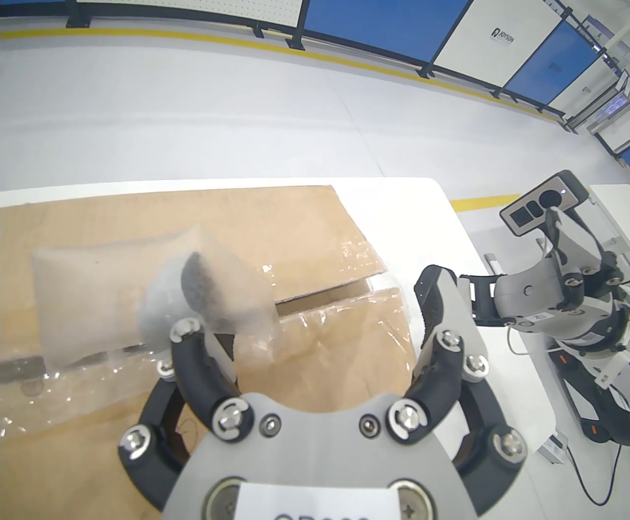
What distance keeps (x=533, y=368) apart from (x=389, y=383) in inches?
19.59

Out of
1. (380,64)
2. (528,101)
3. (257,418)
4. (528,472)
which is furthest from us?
(528,101)

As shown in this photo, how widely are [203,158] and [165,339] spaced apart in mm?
1302

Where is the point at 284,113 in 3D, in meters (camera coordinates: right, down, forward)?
(-0.231, -0.951, 1.493)

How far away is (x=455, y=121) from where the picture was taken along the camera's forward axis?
2.295 meters

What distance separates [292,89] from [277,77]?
0.469ft

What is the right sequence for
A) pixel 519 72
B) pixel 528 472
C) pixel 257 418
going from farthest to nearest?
pixel 519 72, pixel 528 472, pixel 257 418

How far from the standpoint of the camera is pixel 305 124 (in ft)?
4.967

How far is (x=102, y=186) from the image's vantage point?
1.092ft

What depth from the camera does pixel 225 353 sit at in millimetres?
91

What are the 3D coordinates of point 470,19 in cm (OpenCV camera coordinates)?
(150.4, -241.6, 210.1)

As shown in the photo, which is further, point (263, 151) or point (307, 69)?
point (307, 69)

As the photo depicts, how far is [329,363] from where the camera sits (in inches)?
6.48

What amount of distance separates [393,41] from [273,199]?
291.1 centimetres

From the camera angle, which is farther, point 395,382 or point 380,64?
point 380,64

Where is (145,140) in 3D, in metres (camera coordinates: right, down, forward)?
(-0.837, -0.575, 1.079)

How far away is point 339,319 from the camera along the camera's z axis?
17.5 centimetres

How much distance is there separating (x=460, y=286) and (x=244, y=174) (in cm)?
119.8

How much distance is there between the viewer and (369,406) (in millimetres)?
60

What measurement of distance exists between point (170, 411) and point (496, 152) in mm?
3177

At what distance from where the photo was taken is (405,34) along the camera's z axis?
6.913 feet

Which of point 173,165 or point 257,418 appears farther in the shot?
point 173,165

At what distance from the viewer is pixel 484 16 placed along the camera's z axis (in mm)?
2097
